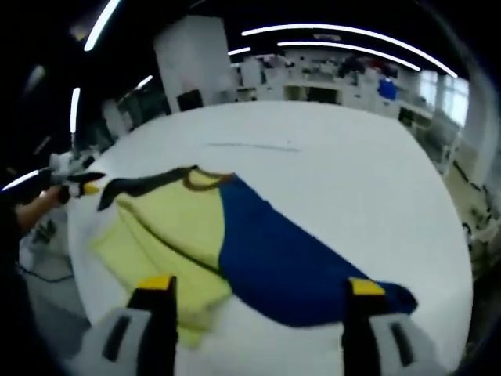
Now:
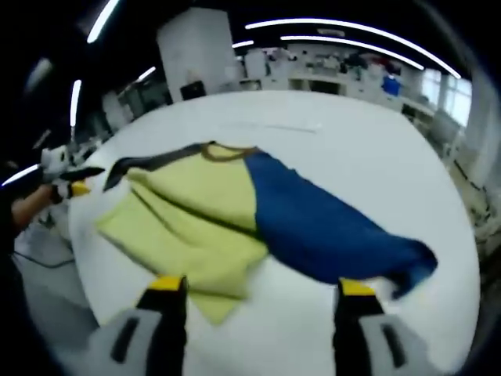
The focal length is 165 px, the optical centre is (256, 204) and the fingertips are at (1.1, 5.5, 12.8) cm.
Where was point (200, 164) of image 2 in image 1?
[180, 193]
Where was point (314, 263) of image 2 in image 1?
[274, 305]
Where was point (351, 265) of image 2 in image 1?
[312, 309]
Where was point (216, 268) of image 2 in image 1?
[186, 302]
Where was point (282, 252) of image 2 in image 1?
[244, 293]
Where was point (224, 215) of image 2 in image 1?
[193, 251]
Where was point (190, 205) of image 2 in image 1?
[167, 238]
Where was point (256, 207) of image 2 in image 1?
[222, 245]
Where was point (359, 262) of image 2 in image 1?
[320, 308]
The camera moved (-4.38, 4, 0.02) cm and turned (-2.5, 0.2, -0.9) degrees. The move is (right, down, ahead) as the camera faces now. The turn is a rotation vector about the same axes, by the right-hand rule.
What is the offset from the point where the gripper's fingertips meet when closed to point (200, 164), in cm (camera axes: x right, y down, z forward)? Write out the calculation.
Same point in image 1: (180, 193)
Lens distortion: too large to triangulate
Estimated depth ~ 31.5 cm
Right of the camera ~ -11.6 cm
Down from the camera ~ -8.0 cm
From the fingertips = (right, down, depth) - fingertips = (-11.6, -8.0, 31.5) - (1.1, 5.5, 12.8) = (-12.7, -13.5, 18.7) cm
Would the fingertips close on that exact spot? no
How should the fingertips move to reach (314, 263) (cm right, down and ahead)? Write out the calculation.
Same point in image 1: (274, 305)
Lens distortion: too large to triangulate
Estimated depth ~ 14.9 cm
Right of the camera ~ 5.7 cm
Down from the camera ~ 5.9 cm
From the fingertips = (right, down, depth) - fingertips = (5.7, 5.9, 14.9) - (1.1, 5.5, 12.8) = (4.6, 0.4, 2.1) cm
Would the fingertips close on that exact spot? no
